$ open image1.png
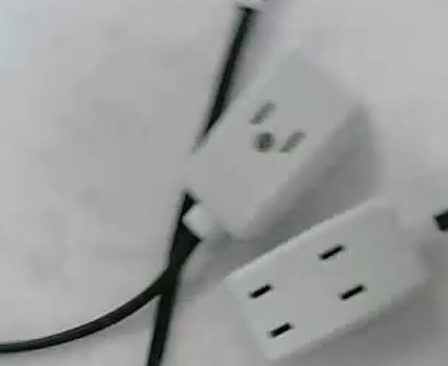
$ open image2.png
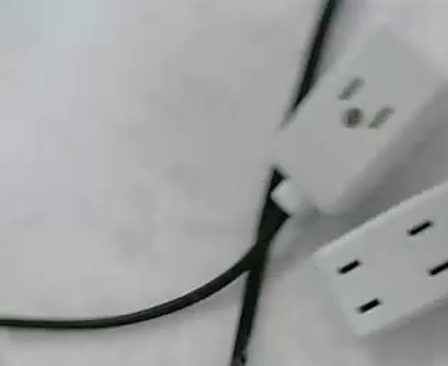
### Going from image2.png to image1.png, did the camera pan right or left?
right

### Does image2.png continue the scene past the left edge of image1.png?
yes

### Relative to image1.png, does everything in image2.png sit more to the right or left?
right

